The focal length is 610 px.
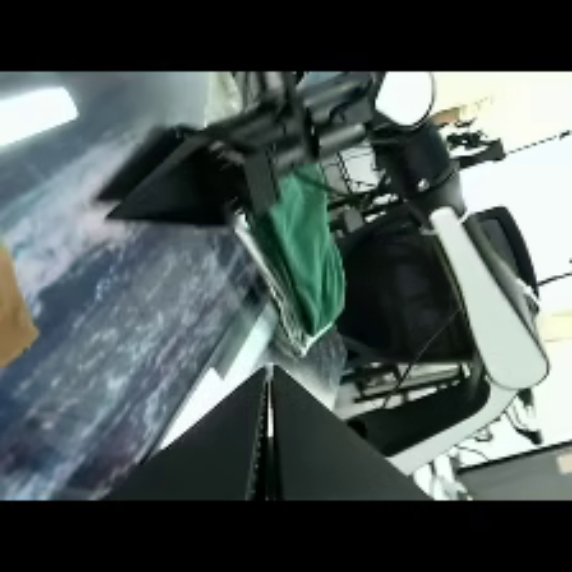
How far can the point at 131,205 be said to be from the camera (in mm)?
705

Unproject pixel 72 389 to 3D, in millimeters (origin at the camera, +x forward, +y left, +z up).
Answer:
(573, 181, -88)

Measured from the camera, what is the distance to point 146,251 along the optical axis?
2.424 feet

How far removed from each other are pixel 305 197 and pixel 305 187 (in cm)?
1.9

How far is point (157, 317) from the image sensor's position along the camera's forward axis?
0.727m

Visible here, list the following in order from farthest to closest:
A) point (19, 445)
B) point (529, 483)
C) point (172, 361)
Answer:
point (529, 483) > point (172, 361) > point (19, 445)

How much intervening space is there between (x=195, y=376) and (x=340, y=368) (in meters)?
0.555

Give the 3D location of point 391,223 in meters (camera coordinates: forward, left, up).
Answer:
(1.748, -0.357, 0.206)

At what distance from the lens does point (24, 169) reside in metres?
0.585

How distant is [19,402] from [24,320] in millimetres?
72

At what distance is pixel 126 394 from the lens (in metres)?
0.643

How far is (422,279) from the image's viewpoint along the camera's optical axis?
1703mm

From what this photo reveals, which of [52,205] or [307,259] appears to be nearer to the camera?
[52,205]

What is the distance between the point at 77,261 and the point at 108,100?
0.233 meters

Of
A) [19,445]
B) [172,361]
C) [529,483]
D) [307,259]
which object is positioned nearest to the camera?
[19,445]

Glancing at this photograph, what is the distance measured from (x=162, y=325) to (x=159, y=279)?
58 millimetres

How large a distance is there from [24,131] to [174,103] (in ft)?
1.098

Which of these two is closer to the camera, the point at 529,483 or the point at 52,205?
the point at 52,205

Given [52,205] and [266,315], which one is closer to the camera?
[52,205]

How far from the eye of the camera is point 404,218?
172.9cm

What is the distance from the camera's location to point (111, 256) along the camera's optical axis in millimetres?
673

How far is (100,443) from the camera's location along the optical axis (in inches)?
23.26

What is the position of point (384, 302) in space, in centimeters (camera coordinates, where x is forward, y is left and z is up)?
(177.1, -34.0, -2.0)
